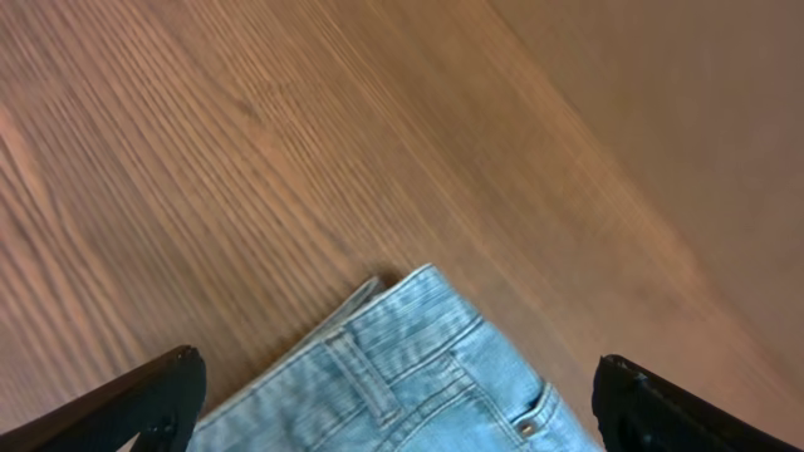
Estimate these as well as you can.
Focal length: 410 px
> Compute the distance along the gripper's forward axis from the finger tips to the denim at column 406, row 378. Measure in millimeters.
Around 78 mm to go.
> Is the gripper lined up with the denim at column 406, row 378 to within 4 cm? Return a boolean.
False
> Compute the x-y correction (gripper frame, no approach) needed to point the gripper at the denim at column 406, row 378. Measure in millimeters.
It's 2 mm to the right and 84 mm down in the gripper's frame.
